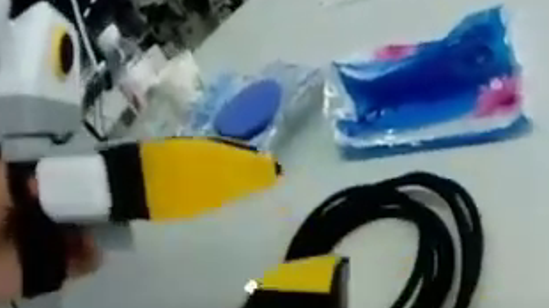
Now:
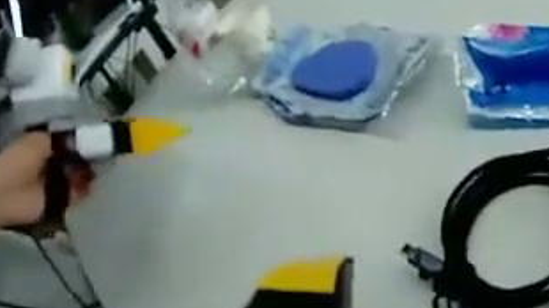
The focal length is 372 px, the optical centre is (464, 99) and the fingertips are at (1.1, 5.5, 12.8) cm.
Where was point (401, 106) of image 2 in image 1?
[289, 142]
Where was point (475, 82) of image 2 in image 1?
[346, 110]
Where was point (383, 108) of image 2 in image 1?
[263, 146]
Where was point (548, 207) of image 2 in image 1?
[390, 244]
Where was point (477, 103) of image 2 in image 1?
[346, 133]
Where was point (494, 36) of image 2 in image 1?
[378, 59]
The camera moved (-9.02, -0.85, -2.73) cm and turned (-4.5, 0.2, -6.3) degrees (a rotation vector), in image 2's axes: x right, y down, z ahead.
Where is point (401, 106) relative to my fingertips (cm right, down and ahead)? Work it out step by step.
Same point in image 1: (289, 142)
Lens distortion: too large to triangulate
Estimated depth ≈ 30.2 cm
Right of the camera = (x - centre x) × depth / focal length = (401 - 464) × 30.2 / 372 = -5.1 cm
Down from the camera = (y - centre y) × depth / focal length = (106 - 99) × 30.2 / 372 = 0.6 cm
Offset = (right, down, depth) - fingertips = (-5.1, 0.6, 30.2) - (1.1, 5.5, 12.8) = (-6.2, -4.9, 17.4) cm
If I closed now, would that point be between the fingertips? no
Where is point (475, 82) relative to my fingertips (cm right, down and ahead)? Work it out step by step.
Same point in image 1: (346, 110)
Lens distortion: small
Without the rotation = (346, 110) rotated by (4.5, -0.2, 6.3) degrees = (345, 68)
Disparity in x = 345 - 475 = -130 px
Pixels from centre = 345 - 464 = -119 px
Depth = (focal length × move right - pixels from centre × move ahead) / disparity = (372 × (-9.02) - (-119) × (-2.73)) / (-130) = (-3355.44 - 324.87) / (-130) = -3680.31 / (-130) = 28.3 cm
Right of the camera = (x - centre x) × depth / focal length = (475 - 464) × 28.3 / 372 = 0.8 cm
Down from the camera = (y - centre y) × depth / focal length = (82 - 99) × 28.3 / 372 = -1.3 cm
Offset = (right, down, depth) - fingertips = (0.8, -1.3, 28.3) - (1.1, 5.5, 12.8) = (-0.3, -6.8, 15.5) cm
If I closed now, would that point be between the fingertips? no
